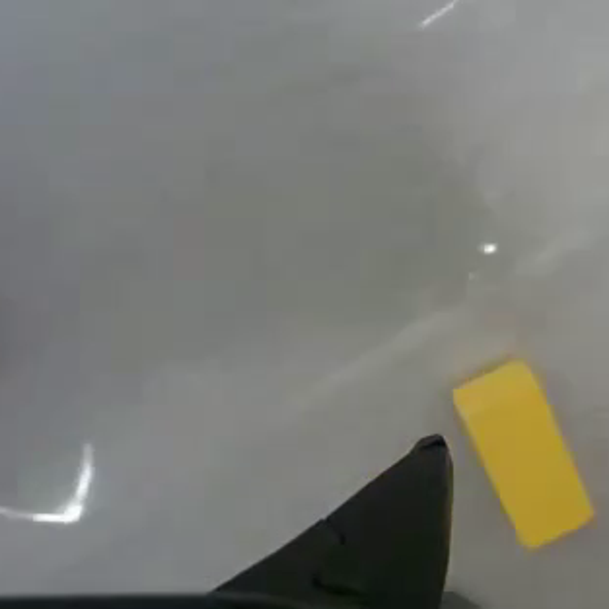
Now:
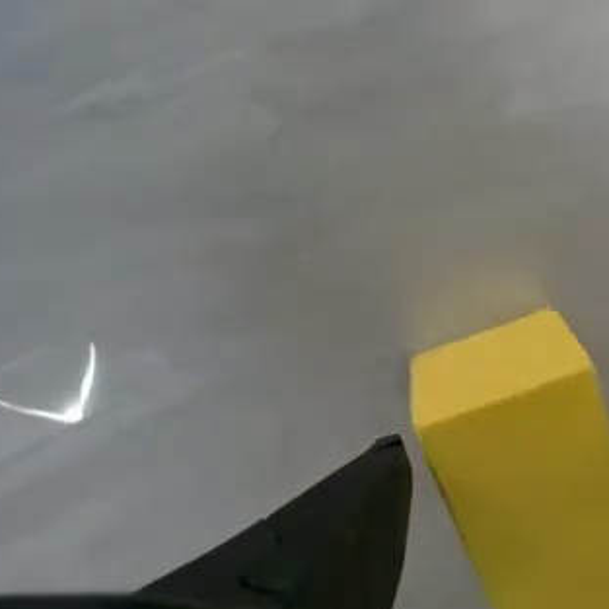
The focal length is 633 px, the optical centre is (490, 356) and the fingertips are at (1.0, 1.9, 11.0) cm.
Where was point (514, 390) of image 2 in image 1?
[503, 400]
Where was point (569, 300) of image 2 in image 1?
[526, 349]
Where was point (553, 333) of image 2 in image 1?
[520, 373]
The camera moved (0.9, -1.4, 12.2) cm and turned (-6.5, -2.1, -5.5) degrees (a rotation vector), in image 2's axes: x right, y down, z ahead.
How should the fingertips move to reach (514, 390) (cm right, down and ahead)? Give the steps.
Same point in image 1: (503, 400)
Lens distortion: small
With the camera's turn undone = (503, 400) rotated by (6.5, 2.1, 5.5) degrees = (525, 330)
Parallax in y = 330 - 390 = -60 px
Pixels from centre = 330 - 356 = -26 px
Depth = (focal length * move down - pixels from centre * move ahead) / parallax = (633 * (-1.4) - (-26) * 12.2) / (-60) = (-886.2 - (-317.2)) / (-60) = -569 / (-60) = 9.5 cm
Right of the camera = (x - centre x) * depth / focal length = (514 - 490) * 9.5 / 633 = 0.4 cm
Down from the camera = (y - centre y) * depth / focal length = (390 - 356) * 9.5 / 633 = 0.5 cm
Offset = (right, down, depth) - fingertips = (0.4, 0.5, 9.5) - (1.0, 1.9, 11.0) = (-0.6, -1.4, -1.5) cm
If I closed now, would that point be between the fingertips? no
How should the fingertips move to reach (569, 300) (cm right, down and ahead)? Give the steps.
Same point in image 1: (526, 349)
Lens distortion: small, but the point shifts too little to triangulate reliably
Estimated depth ~ 12.3 cm
Right of the camera = (x - centre x) * depth / focal length = (569 - 490) * 12.3 / 633 = 1.5 cm
Down from the camera = (y - centre y) * depth / focal length = (300 - 356) * 12.3 / 633 = -1.1 cm
Offset = (right, down, depth) - fingertips = (1.5, -1.1, 12.3) - (1.0, 1.9, 11.0) = (0.5, -3.0, 1.3) cm
If I closed now, would that point be between the fingertips? no
